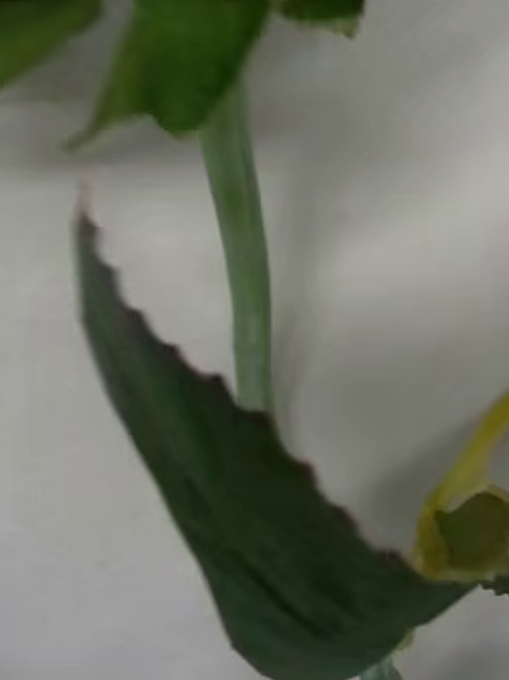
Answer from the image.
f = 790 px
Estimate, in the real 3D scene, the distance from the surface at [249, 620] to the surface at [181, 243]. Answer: About 5.4 cm apart.
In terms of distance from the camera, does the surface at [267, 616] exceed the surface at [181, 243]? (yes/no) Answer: no
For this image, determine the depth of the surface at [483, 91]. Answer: Maybe 10.7 cm.
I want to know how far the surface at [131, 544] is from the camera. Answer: About 11.1 cm from the camera.
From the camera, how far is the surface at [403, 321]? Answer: It's about 11.1 cm away.
